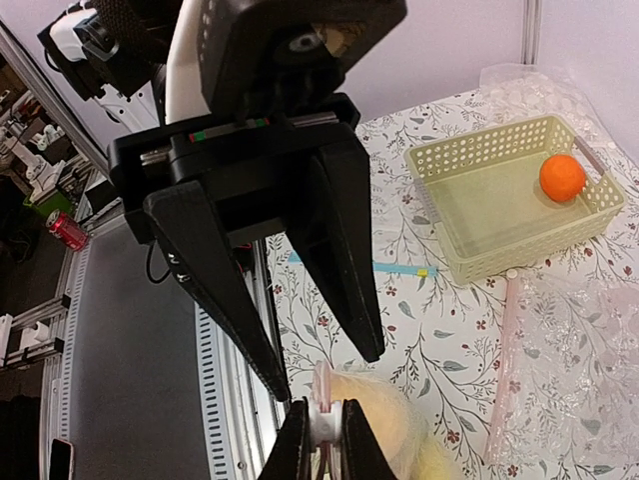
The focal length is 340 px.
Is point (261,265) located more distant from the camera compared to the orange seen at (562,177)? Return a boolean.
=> True
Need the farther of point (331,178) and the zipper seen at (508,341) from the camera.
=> The zipper seen at (508,341).
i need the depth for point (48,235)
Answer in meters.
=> 2.318 m.
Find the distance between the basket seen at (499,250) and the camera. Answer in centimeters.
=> 36.3 cm.
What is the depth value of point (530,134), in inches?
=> 19.0 in.
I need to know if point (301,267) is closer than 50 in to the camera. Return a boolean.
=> True
